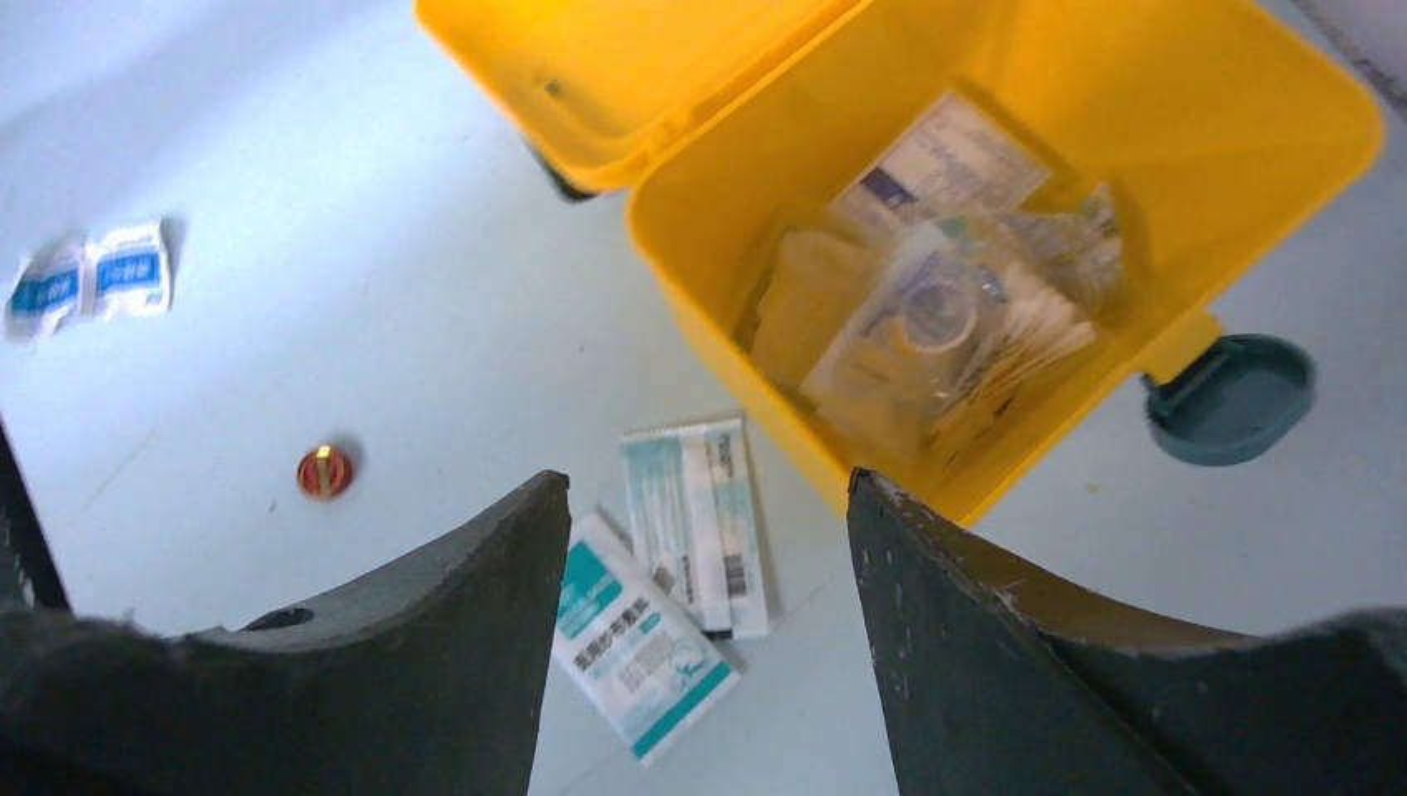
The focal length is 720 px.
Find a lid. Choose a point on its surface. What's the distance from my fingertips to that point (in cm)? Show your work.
Where the fingertips would meet: at (706, 483), depth ≈ 14.9 cm
Lid: at (1238, 398), depth ≈ 21.5 cm
Ahead = object depth - fingertip depth = 21.5 - 14.9 = 6.6 cm
Right of the fingertips ≈ 16.1 cm
Down from the fingertips ≈ -1.8 cm
Straight-line distance = √(ahead² + right² + down²) = √(6.6² + 16.1² + (-1.8)²) = 17.5 cm
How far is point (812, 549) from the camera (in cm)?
33.5
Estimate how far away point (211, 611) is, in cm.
35.0
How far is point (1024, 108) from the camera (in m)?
0.353
